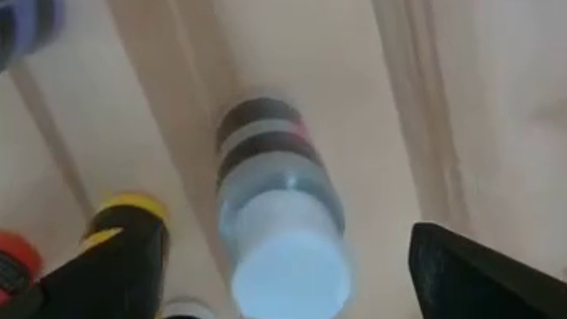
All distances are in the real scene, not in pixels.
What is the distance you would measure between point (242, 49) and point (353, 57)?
4.1 cm

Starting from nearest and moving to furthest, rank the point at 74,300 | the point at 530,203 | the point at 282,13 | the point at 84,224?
1. the point at 74,300
2. the point at 282,13
3. the point at 84,224
4. the point at 530,203

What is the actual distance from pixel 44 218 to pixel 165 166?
0.06 meters

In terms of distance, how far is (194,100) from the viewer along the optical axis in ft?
0.64

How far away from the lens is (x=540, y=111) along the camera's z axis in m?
0.22

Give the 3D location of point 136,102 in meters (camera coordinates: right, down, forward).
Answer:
(-0.055, -0.021, 0.194)

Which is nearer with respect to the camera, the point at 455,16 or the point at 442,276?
the point at 442,276

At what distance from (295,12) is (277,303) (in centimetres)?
11.1

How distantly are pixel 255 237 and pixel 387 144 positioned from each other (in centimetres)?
11.2

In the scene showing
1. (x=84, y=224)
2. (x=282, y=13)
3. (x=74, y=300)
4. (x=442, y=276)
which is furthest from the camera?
(x=84, y=224)

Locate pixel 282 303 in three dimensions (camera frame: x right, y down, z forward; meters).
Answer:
(0.000, 0.032, 0.116)

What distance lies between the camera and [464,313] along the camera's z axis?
8.7cm

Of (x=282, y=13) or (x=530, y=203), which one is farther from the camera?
(x=530, y=203)

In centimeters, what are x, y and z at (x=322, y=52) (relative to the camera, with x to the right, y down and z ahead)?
(1.4, -4.0, 19.5)

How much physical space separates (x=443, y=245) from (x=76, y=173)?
0.506ft

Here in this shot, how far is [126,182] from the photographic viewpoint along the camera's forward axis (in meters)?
0.21

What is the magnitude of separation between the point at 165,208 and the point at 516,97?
14.6cm

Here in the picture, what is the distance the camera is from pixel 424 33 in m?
0.20

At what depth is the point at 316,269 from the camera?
0.11m

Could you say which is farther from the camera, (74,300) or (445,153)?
(445,153)

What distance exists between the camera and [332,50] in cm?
19.6

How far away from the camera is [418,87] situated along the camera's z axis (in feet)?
0.67

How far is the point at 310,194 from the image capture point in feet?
0.42
